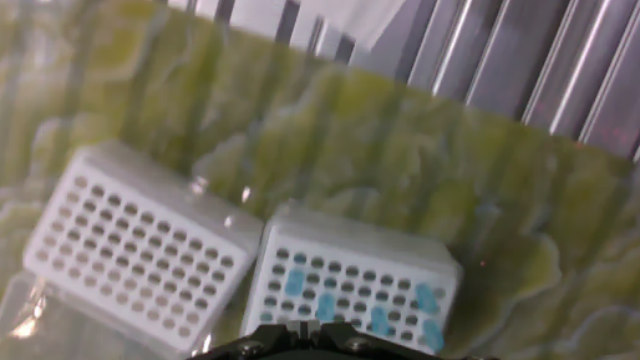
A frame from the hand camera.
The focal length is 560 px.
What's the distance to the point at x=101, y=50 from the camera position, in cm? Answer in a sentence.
The point at x=101, y=50 sits 36 cm from the camera.
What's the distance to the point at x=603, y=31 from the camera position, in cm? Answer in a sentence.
The point at x=603, y=31 sits 35 cm from the camera.
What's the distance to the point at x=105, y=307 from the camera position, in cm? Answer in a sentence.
The point at x=105, y=307 sits 33 cm from the camera.
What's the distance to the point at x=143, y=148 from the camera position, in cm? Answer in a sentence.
The point at x=143, y=148 sits 37 cm from the camera.
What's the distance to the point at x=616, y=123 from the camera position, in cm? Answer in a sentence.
The point at x=616, y=123 sits 36 cm from the camera.
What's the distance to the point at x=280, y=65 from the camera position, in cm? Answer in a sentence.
The point at x=280, y=65 sits 36 cm from the camera.
